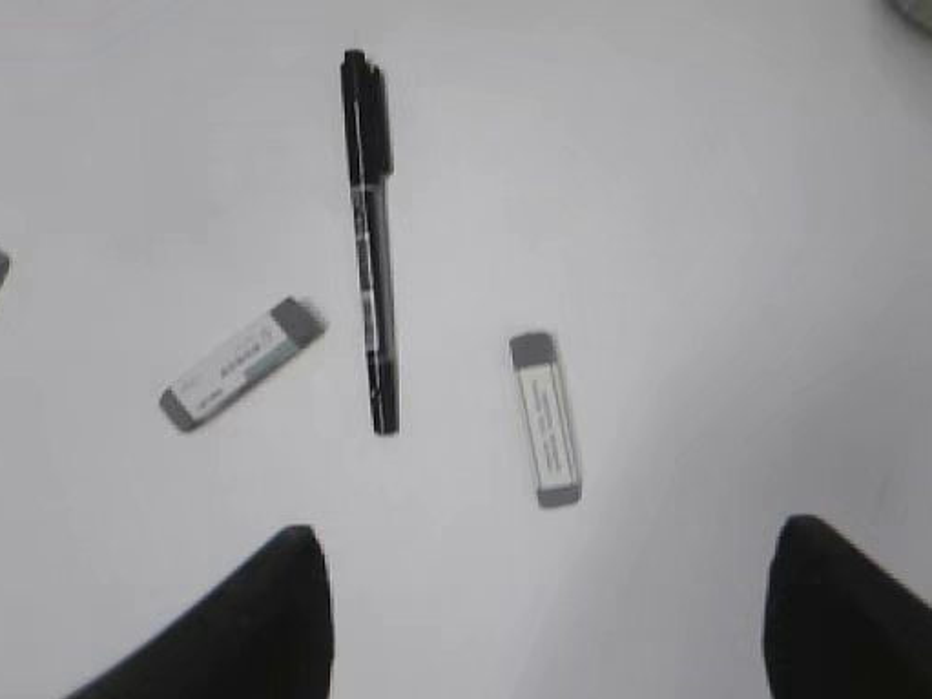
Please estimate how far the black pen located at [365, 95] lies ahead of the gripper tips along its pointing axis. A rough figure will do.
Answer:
Close to 23 cm.
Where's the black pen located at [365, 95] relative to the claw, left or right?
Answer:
Left, no doubt.
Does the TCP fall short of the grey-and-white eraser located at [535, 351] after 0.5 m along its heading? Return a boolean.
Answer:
False
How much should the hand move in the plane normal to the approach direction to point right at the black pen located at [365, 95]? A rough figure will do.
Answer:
The gripper should go 6 cm left and 4 cm up.
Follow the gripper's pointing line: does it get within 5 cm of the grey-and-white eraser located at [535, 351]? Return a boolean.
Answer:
True
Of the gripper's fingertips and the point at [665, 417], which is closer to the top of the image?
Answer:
The point at [665, 417] is closer to the top edge than the gripper's fingertips.
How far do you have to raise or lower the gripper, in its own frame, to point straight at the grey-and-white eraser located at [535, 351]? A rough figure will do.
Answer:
Go 4 cm down.
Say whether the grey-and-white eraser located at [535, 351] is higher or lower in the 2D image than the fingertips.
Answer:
The grey-and-white eraser located at [535, 351] is higher in the 2D image.
